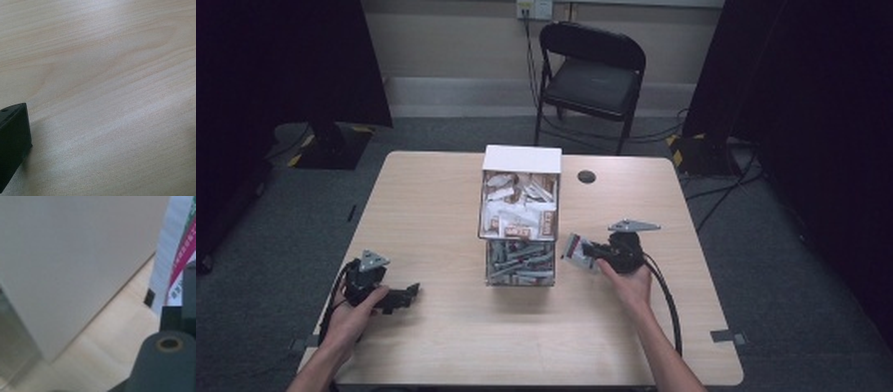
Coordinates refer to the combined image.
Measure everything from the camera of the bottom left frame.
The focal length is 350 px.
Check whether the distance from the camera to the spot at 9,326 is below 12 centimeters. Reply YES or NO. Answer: NO
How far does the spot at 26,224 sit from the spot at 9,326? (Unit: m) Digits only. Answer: 0.073
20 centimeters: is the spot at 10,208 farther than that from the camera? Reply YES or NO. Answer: NO
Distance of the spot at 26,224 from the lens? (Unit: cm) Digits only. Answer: 12.9
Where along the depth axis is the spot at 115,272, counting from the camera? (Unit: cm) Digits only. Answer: 16.7
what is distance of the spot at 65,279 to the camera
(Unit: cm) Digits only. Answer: 15.1
